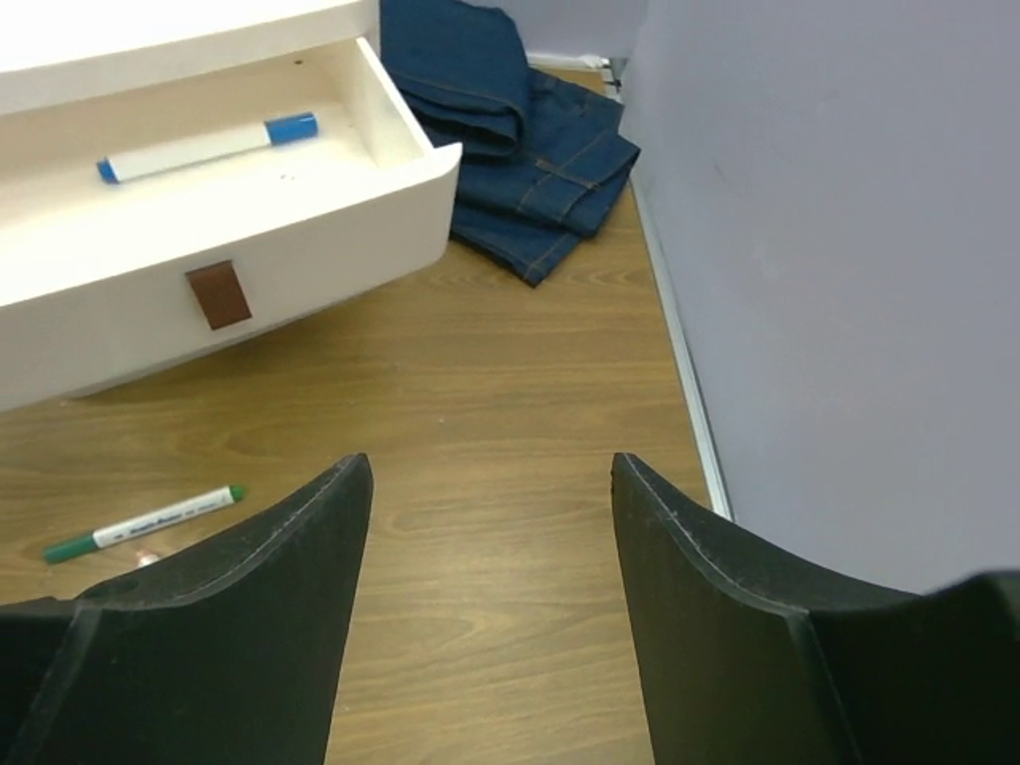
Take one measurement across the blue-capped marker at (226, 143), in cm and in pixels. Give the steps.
Real size ~ 12.4 cm
Edge pixels: (98, 173), (316, 122)
Size in pixels = sqrt((316 - 98)**2 + (173 - 122)**2) = 224 px
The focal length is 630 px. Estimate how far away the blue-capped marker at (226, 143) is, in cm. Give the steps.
Depth = focal length * real size / size in pixels = 630 * 12.4 / 224 = 34.9 cm
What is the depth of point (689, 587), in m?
0.083
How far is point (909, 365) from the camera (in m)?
0.381
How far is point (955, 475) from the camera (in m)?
0.352
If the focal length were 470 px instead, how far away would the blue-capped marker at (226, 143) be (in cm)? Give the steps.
Depth = focal length * real size / size in pixels = 470 * 12.4 / 224 = 26.0 cm
